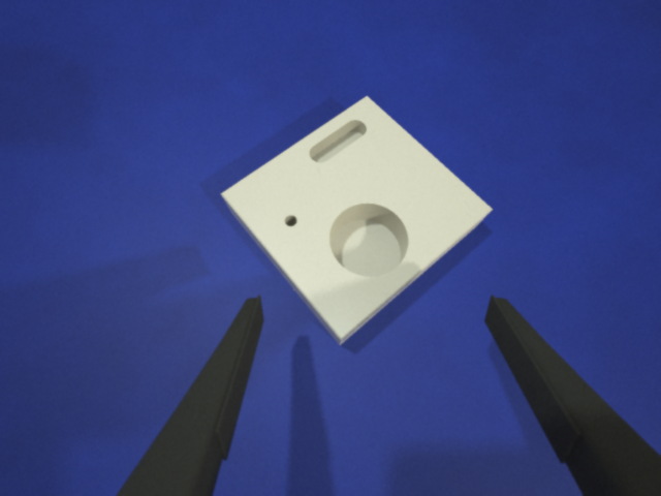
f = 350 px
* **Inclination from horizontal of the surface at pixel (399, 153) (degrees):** 0°
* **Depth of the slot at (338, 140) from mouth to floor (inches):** 0.3 in
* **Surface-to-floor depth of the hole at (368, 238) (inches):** 0.5 in
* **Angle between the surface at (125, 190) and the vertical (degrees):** 90°
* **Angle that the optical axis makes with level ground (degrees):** 69°
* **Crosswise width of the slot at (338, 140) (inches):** 0.3 in
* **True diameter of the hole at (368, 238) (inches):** 1.1 in
